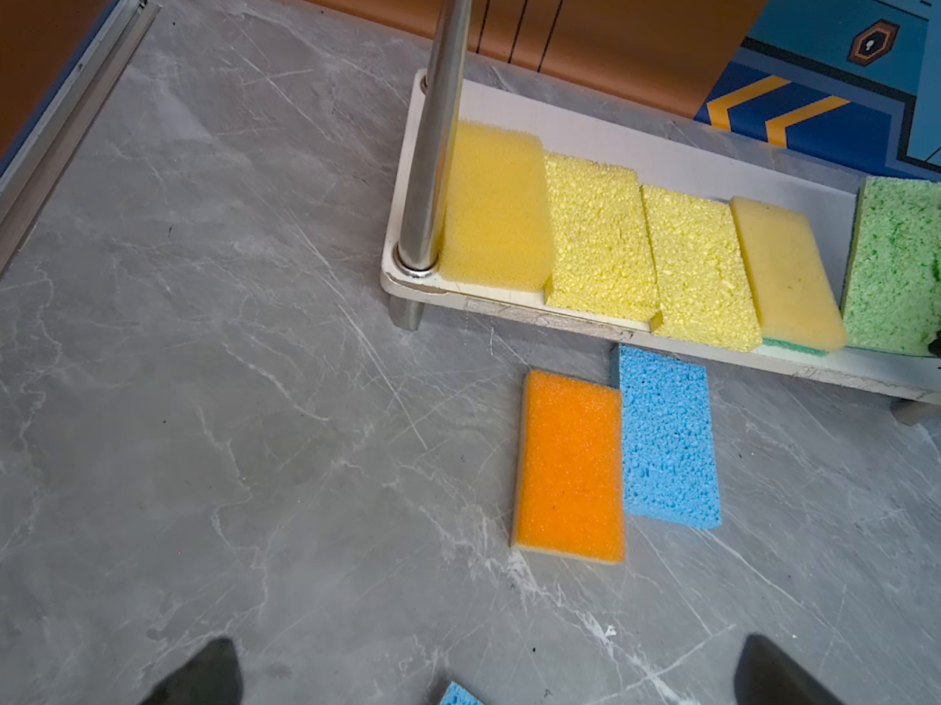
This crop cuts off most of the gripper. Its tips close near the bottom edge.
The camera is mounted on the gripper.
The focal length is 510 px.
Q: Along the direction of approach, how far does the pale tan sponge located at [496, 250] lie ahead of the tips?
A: Around 24.6 cm
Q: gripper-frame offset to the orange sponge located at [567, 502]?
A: 5.2 cm right, 12.4 cm down and 19.3 cm forward
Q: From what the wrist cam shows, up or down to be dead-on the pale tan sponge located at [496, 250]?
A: Up
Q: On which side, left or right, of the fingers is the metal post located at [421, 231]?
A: Left
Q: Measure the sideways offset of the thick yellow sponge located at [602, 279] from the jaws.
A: 7.7 cm right
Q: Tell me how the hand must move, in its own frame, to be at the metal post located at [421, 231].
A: 3.6 cm left, 2.7 cm up and 23.2 cm forward
